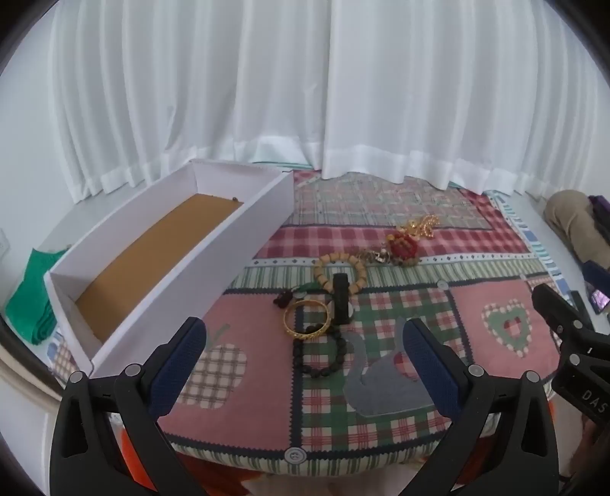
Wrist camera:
Q: Estimate the depth separation of the point at [441, 139] relative to the point at [240, 322]. I need it in centimetres.
A: About 21.8 cm further away.
Q: At what distance from the camera does the point at [237, 169] appear? I need it in centimetres.
A: That's 48.8 cm.
Q: I need the depth offset of the point at [382, 317] relative to the point at [381, 413], please. I need it in centimetres.
A: 10.2 cm.
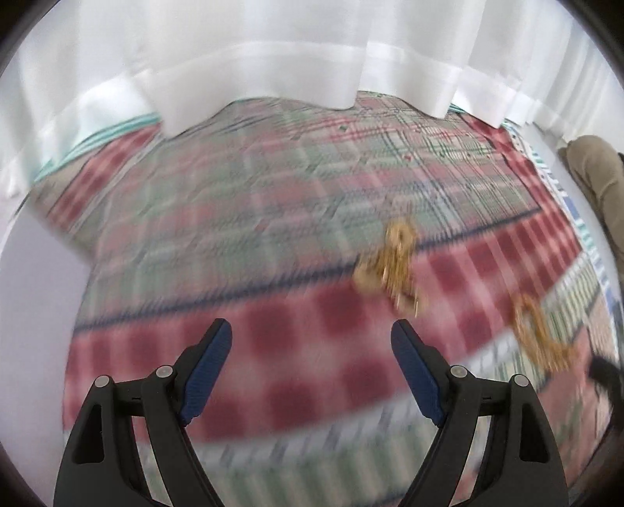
Q: At what distance from the camera does the point at [242, 311] appear? I need it in centimetres.
A: That's 14.4 cm.
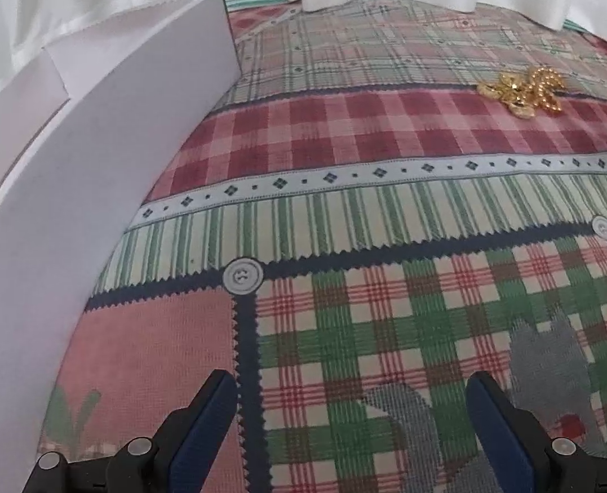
Q: At what distance from the camera does the point at [195, 389] appear? I need it in centimetres.
A: That's 16.2 cm.
